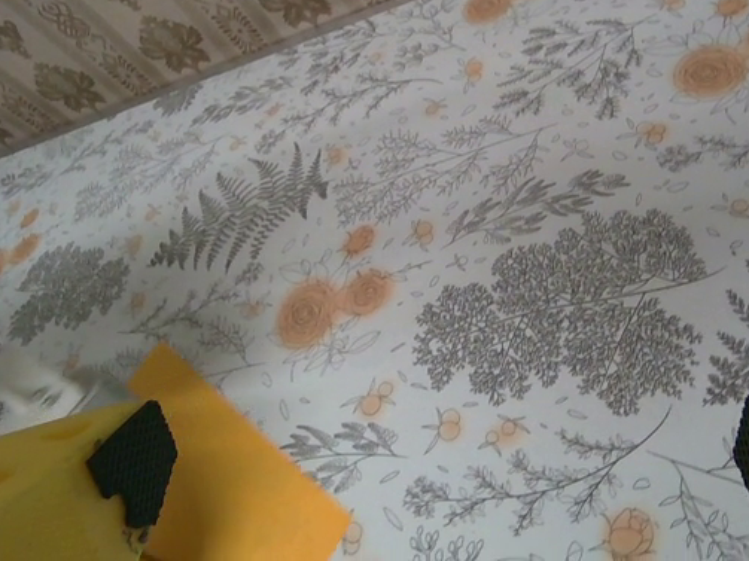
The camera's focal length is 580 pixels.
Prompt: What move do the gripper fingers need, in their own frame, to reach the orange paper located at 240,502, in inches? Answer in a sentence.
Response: The arm brings its fingertips to the orange paper by translating the gripper 4.4 inches left, 8.0 inches down and 5.6 inches forward.

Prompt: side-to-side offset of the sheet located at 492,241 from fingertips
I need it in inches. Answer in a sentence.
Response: Measured left/right from the fingertips, the sheet located at 492,241 sits 1.0 inches right.

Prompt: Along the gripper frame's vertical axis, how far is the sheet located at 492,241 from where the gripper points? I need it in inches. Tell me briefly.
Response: You'd move 3.6 inches down.

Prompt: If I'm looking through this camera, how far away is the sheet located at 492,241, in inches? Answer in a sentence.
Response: Seen from the camera, the sheet located at 492,241 lies at a depth of 13.2 inches.

